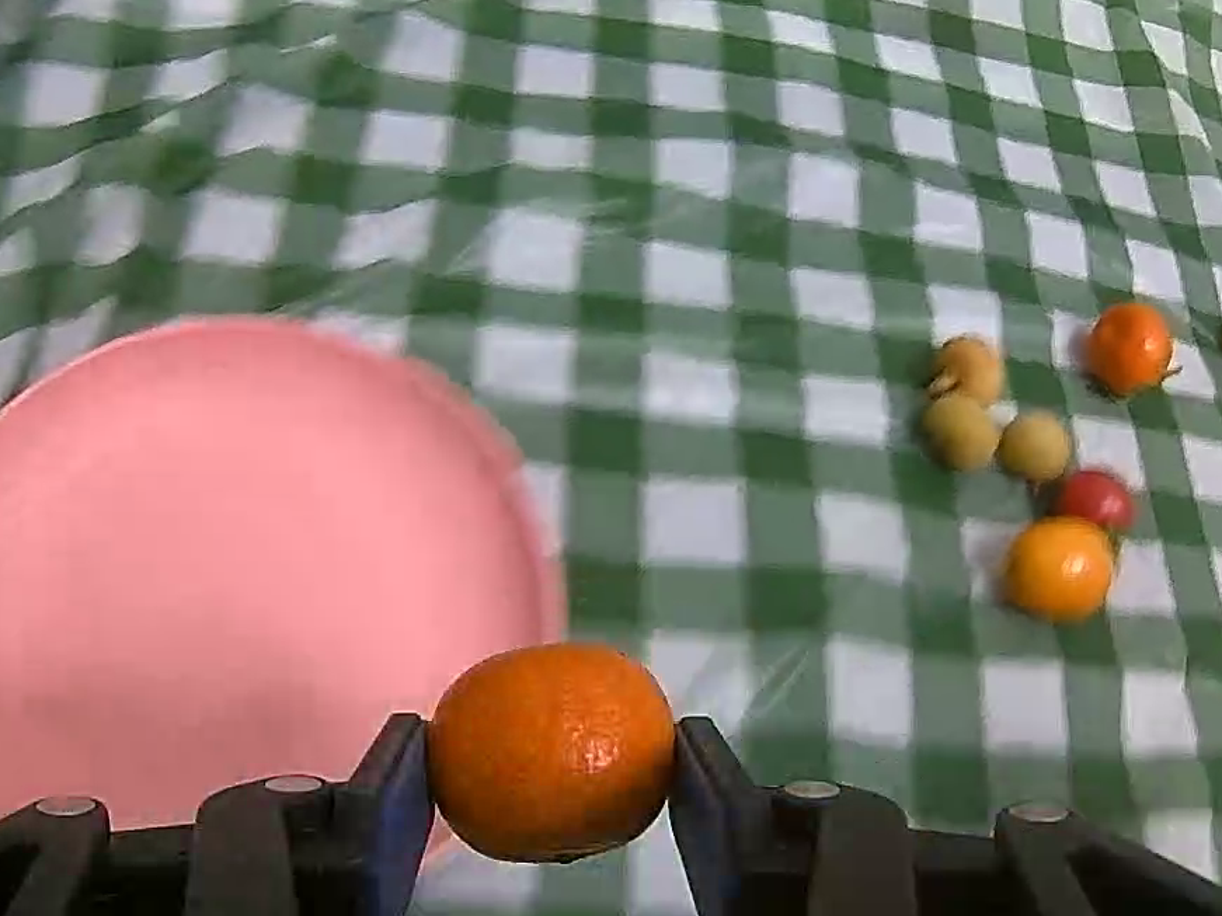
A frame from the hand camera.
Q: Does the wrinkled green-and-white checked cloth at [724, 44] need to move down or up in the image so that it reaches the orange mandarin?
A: down
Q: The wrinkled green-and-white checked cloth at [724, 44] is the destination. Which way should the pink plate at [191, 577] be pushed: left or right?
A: right
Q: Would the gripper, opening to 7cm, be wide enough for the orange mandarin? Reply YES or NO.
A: YES
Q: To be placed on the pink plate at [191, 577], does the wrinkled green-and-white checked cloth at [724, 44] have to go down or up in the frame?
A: down
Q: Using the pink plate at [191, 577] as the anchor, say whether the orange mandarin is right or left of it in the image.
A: right
